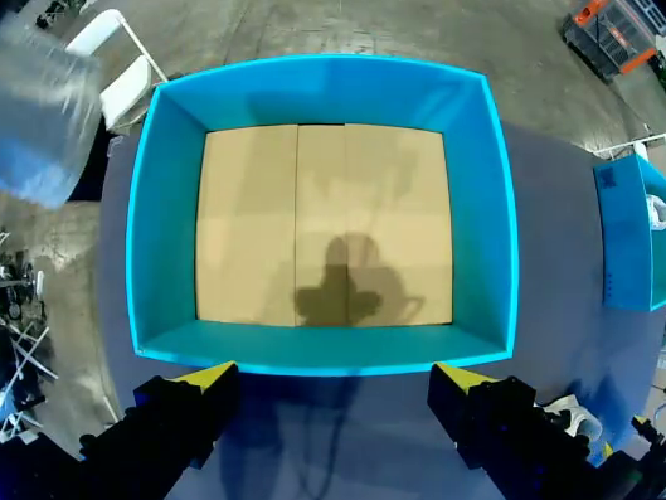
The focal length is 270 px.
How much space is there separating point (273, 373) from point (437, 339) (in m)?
0.17

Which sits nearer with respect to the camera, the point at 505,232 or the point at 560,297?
the point at 505,232

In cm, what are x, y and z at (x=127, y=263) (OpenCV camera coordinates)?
(-20.2, 1.0, 20.5)

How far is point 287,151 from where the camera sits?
0.35m

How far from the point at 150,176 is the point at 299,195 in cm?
19.0

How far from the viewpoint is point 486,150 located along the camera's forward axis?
0.23 m

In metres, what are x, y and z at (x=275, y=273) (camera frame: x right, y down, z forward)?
(-0.075, 0.031, 0.338)

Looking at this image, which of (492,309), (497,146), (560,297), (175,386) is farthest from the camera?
(560,297)

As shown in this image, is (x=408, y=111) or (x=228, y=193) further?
(x=228, y=193)

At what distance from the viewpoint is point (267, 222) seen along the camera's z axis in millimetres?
341

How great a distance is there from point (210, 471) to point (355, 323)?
40.0 centimetres

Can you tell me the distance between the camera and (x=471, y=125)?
0.839ft

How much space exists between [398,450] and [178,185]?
499 millimetres

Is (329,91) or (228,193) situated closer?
(329,91)

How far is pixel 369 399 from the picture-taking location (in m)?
0.33

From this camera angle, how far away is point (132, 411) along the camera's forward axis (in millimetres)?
51

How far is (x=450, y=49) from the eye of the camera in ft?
3.96

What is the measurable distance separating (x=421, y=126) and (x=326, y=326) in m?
0.31

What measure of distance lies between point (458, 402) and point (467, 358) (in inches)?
5.84

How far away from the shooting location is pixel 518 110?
1173mm

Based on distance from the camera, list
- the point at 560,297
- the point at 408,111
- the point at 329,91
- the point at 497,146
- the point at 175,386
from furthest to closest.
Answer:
the point at 560,297 → the point at 408,111 → the point at 329,91 → the point at 497,146 → the point at 175,386

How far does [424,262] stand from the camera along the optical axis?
33.9 centimetres

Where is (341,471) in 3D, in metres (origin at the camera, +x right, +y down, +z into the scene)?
(0.013, 0.358, 0.321)
